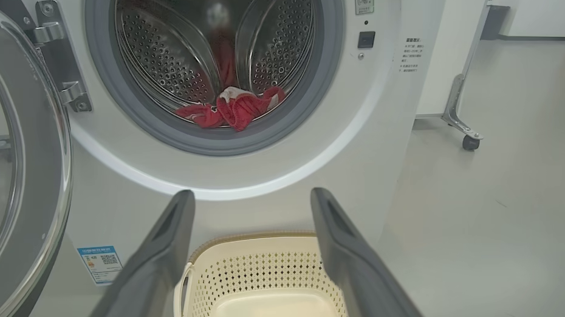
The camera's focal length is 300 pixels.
Quick one: depth of the spot at pixel (70, 20) in meters? Digits only.

0.328

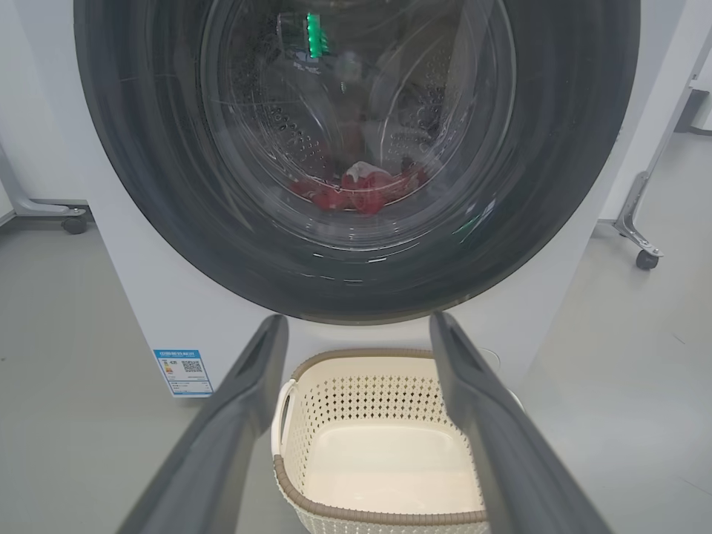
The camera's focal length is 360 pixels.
Quick one: depth of the spot at pixel (199, 98) in meters? Digits only.

0.365

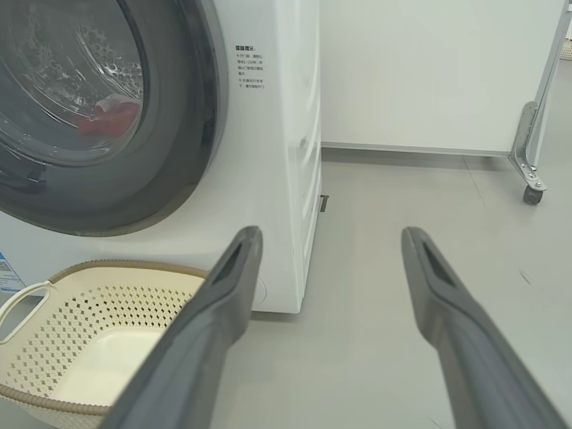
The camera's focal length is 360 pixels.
Quick one: depth of the spot at pixel (450, 77) in meters? Digits only.

0.934

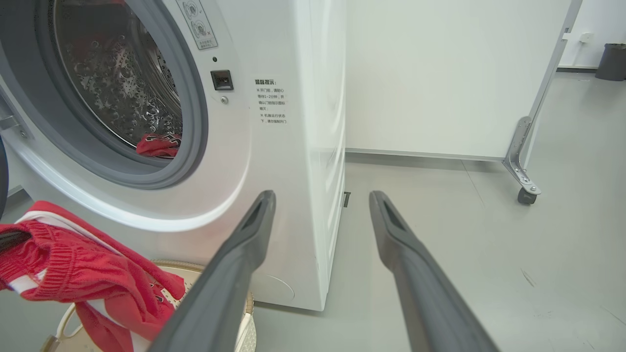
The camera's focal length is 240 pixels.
Quick one: depth of the spot at pixel (62, 88) in meters? Digits only.

0.389

